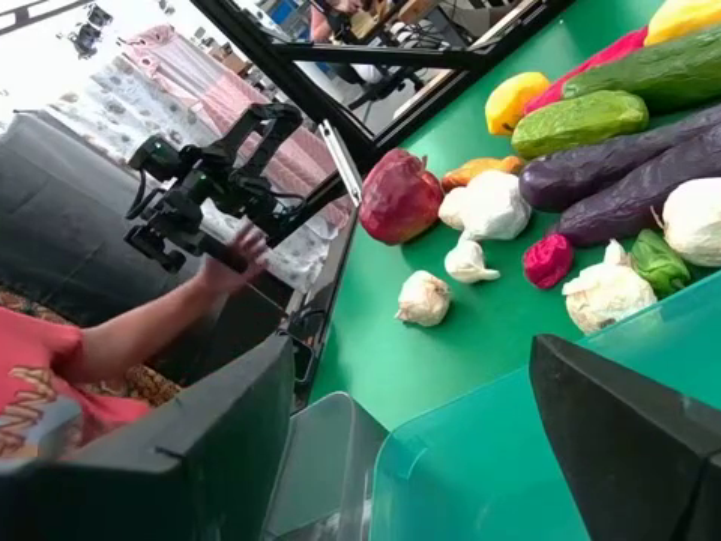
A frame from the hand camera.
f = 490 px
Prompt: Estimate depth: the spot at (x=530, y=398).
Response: 8in

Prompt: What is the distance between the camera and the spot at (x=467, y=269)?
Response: 14in

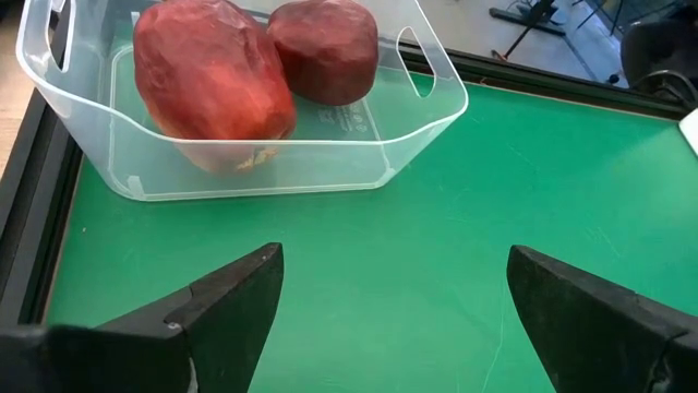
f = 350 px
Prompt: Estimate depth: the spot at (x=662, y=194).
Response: 15in

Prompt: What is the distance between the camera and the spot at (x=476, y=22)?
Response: 108in

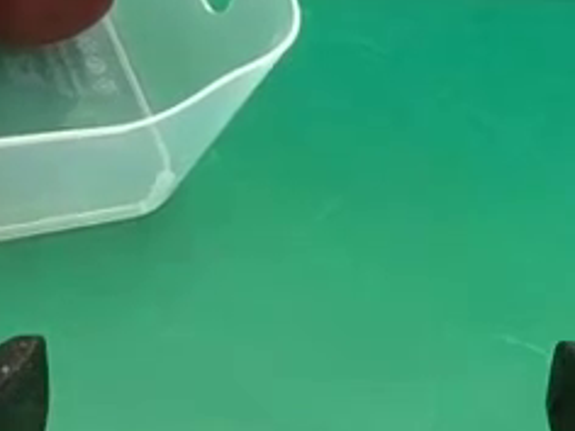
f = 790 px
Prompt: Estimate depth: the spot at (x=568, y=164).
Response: 15in

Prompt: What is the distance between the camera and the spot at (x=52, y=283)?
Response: 10in

